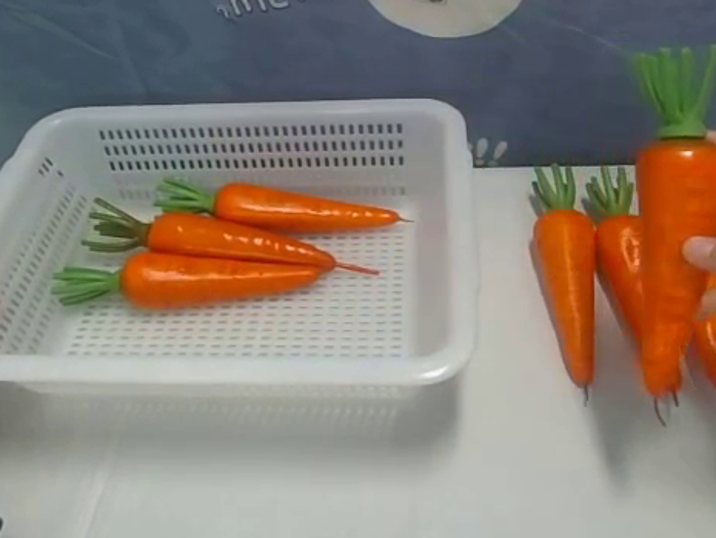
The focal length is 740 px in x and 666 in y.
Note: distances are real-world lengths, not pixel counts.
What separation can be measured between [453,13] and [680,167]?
0.246 meters

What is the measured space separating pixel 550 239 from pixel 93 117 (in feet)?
1.243

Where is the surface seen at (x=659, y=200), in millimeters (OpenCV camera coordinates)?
(152, -39, 373)

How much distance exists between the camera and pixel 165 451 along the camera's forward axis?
0.511 meters

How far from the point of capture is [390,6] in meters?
0.537

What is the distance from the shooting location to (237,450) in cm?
51.1

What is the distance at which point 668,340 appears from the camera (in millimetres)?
390

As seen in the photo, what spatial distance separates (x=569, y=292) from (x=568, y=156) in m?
0.189

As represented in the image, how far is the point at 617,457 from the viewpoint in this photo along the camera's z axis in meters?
0.488

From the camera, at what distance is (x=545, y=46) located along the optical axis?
1.838 ft

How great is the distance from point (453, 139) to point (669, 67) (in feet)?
0.655

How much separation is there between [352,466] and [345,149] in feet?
0.879

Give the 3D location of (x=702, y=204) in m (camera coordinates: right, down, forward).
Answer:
(0.171, -0.036, 0.368)

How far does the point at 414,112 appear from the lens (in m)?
0.589

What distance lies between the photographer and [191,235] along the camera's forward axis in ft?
1.903

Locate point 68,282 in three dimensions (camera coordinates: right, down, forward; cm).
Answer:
(-21.9, 1.0, 57.0)

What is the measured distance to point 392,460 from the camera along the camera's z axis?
499mm
